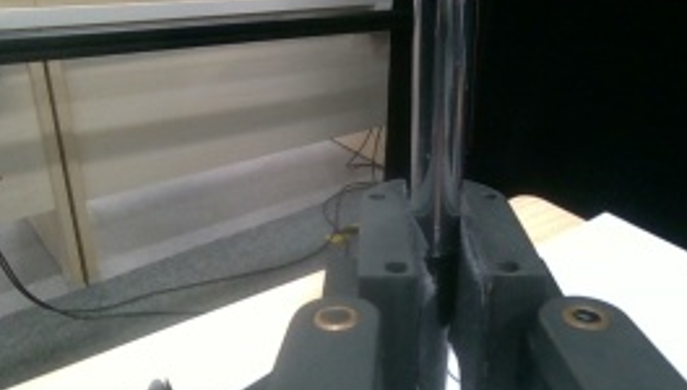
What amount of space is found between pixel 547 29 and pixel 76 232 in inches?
48.38

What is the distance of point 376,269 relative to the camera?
0.08 metres

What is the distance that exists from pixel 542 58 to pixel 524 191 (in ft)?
1.12

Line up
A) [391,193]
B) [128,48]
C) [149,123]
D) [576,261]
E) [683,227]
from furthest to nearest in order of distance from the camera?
[149,123], [683,227], [128,48], [576,261], [391,193]

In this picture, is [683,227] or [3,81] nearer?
[683,227]

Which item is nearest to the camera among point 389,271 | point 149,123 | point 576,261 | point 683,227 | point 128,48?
point 389,271

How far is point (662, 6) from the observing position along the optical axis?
3.391ft

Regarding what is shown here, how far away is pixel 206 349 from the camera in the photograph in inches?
16.95

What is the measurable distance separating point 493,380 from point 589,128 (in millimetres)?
1281

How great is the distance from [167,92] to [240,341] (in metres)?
1.10

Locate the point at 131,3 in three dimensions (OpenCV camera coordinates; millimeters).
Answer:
(-458, -415, 1247)

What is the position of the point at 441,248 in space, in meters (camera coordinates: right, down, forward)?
(0.016, 0.009, 0.091)

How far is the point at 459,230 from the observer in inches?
3.58

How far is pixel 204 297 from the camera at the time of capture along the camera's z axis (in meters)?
1.53

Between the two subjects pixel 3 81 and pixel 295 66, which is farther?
pixel 295 66

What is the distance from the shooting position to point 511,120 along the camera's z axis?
141.9 cm

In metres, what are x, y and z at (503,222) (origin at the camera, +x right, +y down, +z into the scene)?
(0.026, 0.004, 0.091)

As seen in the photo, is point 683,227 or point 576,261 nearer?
point 576,261

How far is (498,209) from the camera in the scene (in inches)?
3.77

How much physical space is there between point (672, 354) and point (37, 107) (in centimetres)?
125.6

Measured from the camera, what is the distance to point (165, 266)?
163.2cm

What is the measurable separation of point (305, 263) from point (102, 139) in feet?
2.15

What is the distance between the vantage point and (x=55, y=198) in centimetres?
134.4
